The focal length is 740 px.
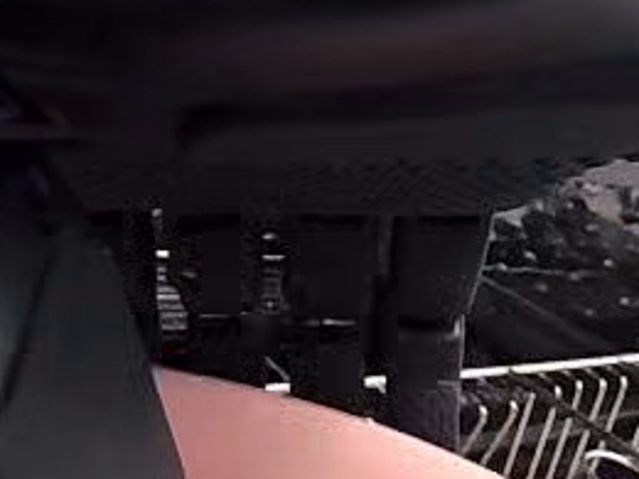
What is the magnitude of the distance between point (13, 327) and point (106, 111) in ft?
0.059

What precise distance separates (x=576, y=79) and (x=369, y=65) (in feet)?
0.065

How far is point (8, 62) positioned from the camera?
0.049m

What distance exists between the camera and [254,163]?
0.253 ft

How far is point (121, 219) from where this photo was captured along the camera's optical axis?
11.7cm

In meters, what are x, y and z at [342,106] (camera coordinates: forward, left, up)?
(0.063, -0.002, 0.011)

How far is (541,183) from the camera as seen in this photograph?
0.353 ft

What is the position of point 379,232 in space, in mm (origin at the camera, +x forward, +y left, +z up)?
(129, -10, 1)

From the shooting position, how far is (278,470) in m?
0.099

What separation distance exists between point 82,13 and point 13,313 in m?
0.021

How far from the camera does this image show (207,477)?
99mm

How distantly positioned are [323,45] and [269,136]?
0.017 m

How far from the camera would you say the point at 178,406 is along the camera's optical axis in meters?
0.106

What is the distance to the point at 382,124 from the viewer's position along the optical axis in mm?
71

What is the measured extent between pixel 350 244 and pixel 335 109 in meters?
0.063

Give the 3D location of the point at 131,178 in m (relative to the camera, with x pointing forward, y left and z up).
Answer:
(0.077, 0.019, 0.006)

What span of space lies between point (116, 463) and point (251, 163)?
3.3 centimetres

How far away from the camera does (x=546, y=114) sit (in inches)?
2.76
